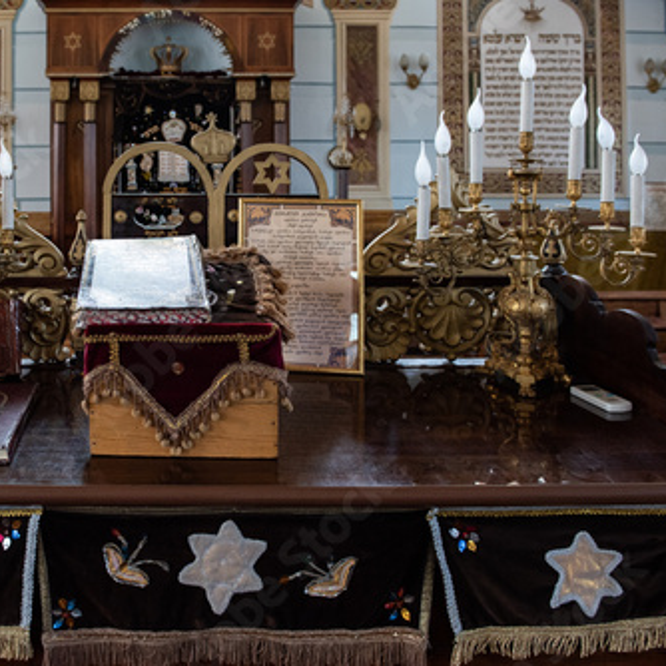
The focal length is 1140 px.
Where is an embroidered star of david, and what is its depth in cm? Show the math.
Location: (224, 565)
Edge pixels: (206, 597), (242, 535)
Apparent size = √((242 - 206)² + (597 - 535)²) = 72 px
True size ≈ 11.5 cm
Depth = focal length × true size / apparent size = 1140 × 11.5 / 72 = 182.1 cm
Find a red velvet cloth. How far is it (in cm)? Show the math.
Location: (182, 355)
Edge pixels: (84, 359), (280, 351)
Apparent size = √((280 - 84)² + (359 - 351)²) = 196 px
True size ≈ 33.2 cm
Depth = focal length × true size / apparent size = 1140 × 33.2 / 196 = 193.1 cm
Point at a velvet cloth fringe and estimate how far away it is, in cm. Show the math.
Location: (196, 411)
Edge pixels: (82, 405), (290, 393)
Apparent size = √((290 - 82)² + (405 - 393)²) = 208 px
True size ≈ 35.1 cm
Depth = focal length × true size / apparent size = 1140 × 35.1 / 208 = 192.4 cm
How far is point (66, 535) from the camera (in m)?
1.844
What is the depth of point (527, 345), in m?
2.351
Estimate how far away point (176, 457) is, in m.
1.955
